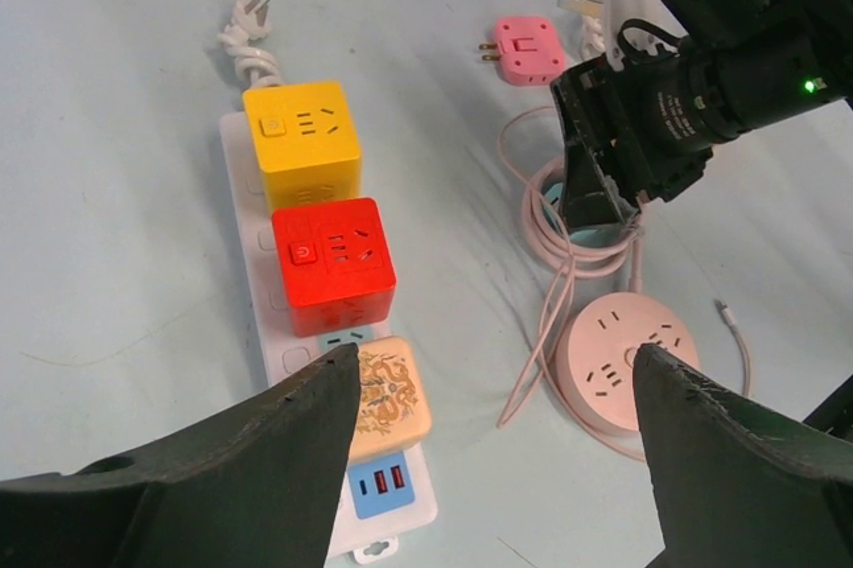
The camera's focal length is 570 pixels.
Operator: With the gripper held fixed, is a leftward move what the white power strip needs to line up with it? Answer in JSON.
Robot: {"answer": false}
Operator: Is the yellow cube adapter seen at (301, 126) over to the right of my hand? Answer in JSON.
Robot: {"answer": false}
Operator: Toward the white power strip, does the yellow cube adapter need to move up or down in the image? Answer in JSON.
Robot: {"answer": "down"}
